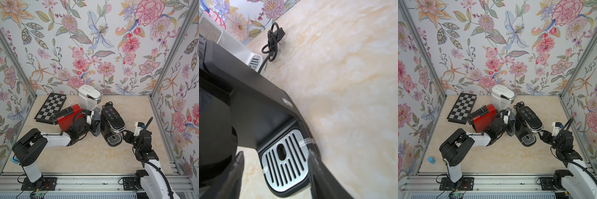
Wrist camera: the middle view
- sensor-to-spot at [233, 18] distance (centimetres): 43.6
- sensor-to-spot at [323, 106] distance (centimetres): 23.0
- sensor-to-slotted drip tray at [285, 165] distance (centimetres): 19.5
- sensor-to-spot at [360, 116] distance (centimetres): 19.9
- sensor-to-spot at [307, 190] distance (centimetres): 19.2
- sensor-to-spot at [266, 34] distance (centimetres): 44.3
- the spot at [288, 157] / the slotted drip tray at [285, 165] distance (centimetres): 1.3
